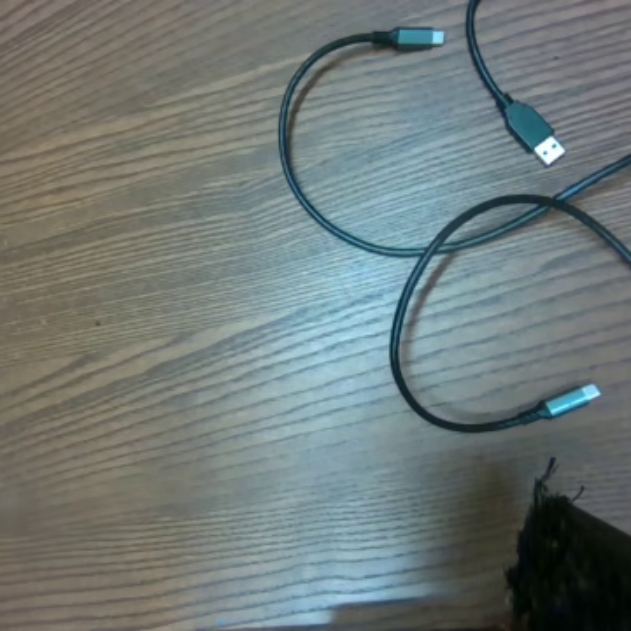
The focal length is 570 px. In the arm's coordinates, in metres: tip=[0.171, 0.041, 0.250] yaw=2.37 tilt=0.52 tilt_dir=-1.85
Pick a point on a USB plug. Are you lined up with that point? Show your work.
USB plug: at (526, 123)
Spot straight below the gripper: (362, 382)
Gap right in the picture ≈ 0.093 m
Gap up in the picture ≈ 0.150 m
Picture right, in the arm's axes = (cos(yaw), sin(yaw)) = (cos(2.37), sin(2.37)) = (-0.717, 0.697)
Picture up, in the arm's axes = (-sin(yaw), cos(yaw)) = (-0.697, -0.717)
Move = gap right × picture right + gap up × picture up = 0.093 × (-0.717, 0.697) + 0.150 × (-0.697, -0.717) = (-0.171, -0.043) m
Target = tip + move = (0.171, 0.041) + (-0.171, -0.043) = (0.000, -0.002) m
Length of the move = √((-0.171)² + (-0.043)²) = 0.176 m
Lined up (within 0.02 m)? 0.176 ≥ 0.02, so no
